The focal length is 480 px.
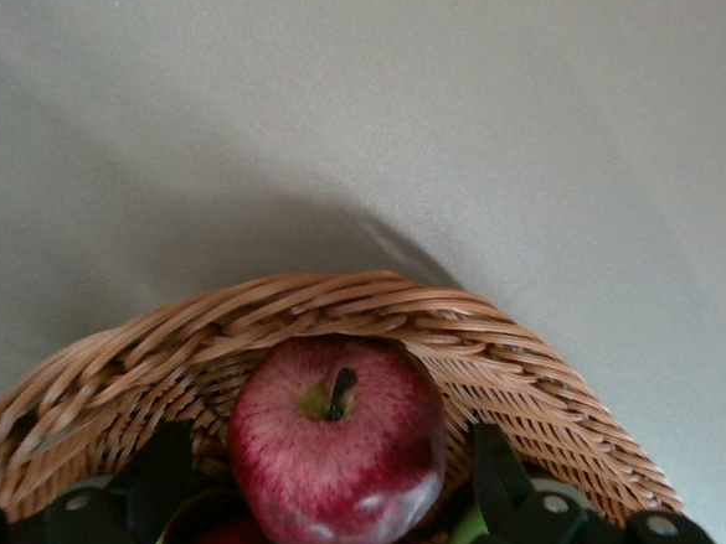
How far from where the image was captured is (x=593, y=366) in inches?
9.89

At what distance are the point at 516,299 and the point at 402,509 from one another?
0.385ft

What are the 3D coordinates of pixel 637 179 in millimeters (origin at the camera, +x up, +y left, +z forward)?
(42, -125, 218)

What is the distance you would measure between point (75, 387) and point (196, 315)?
0.037 metres

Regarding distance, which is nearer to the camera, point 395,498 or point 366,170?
point 395,498

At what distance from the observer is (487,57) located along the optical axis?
18.2 centimetres

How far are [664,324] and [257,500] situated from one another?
0.738 ft

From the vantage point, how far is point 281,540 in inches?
5.62

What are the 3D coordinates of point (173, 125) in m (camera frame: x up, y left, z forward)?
(0.050, 0.065, 0.164)

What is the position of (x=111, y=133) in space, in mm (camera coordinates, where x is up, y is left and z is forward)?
(47, 85, 161)

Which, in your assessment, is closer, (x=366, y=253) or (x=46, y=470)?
(x=46, y=470)

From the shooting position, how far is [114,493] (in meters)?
0.114

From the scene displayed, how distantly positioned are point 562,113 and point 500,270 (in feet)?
0.233

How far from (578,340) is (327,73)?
0.176 m

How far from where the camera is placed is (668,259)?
23.9cm

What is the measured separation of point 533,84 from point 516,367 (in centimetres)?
11.2

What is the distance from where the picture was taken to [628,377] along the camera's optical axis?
0.854ft

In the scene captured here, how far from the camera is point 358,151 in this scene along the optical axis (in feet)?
0.600

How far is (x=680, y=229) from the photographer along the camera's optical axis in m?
0.234

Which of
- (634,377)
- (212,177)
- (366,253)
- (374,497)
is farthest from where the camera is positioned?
(634,377)

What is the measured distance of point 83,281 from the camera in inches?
6.88

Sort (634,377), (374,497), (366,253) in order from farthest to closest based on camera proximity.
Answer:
(634,377), (366,253), (374,497)

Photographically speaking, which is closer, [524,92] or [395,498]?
[395,498]
